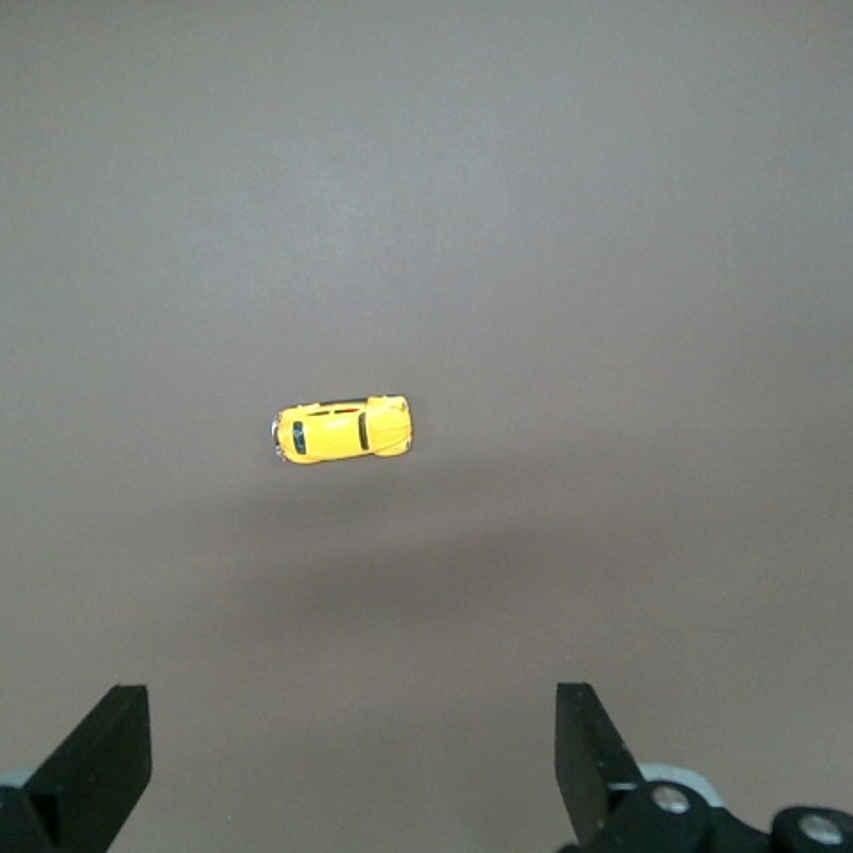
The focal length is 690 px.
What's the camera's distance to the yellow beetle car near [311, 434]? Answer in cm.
Approximately 52.7 cm.

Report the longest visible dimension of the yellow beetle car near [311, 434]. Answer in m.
Maybe 0.109 m.

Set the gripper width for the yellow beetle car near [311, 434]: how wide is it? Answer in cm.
About 4.6 cm, judging by the image.

